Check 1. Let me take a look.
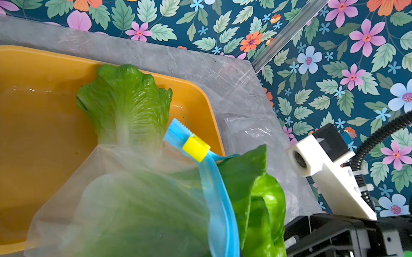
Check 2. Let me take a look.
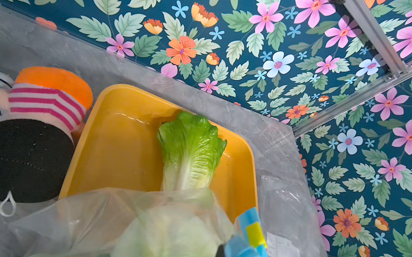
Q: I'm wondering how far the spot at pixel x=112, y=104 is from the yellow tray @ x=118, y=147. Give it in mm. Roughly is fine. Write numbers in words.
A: seventy-seven millimetres
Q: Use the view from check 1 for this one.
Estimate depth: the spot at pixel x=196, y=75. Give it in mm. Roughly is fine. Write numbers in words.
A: six hundred eight millimetres
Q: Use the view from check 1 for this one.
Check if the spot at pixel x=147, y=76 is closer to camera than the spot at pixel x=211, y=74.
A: yes
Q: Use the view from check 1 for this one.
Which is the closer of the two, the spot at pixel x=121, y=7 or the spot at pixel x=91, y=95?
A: the spot at pixel x=91, y=95
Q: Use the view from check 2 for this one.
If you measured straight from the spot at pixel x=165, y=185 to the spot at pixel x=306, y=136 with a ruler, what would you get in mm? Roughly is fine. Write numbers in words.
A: six hundred seventy-seven millimetres
